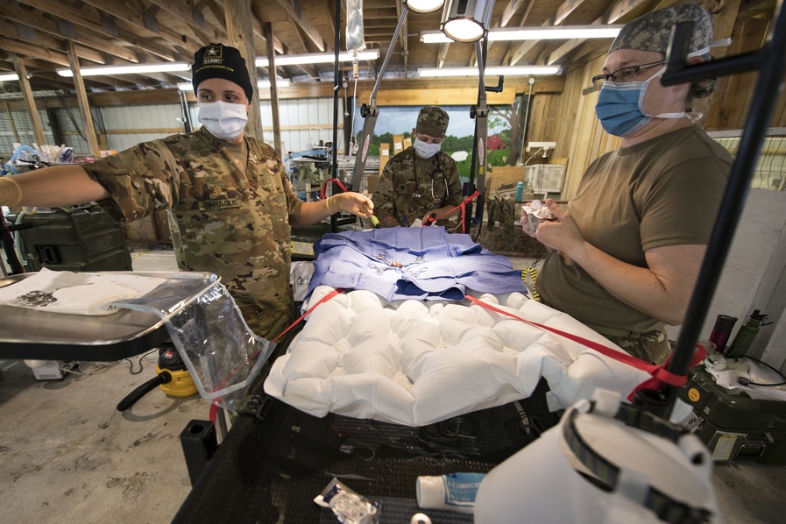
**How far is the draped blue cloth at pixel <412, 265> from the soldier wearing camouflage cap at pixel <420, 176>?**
0.97 meters

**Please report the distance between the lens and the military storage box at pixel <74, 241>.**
2.32 meters

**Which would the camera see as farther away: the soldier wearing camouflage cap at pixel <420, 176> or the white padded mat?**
the soldier wearing camouflage cap

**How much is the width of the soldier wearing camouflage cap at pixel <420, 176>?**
0.42 meters

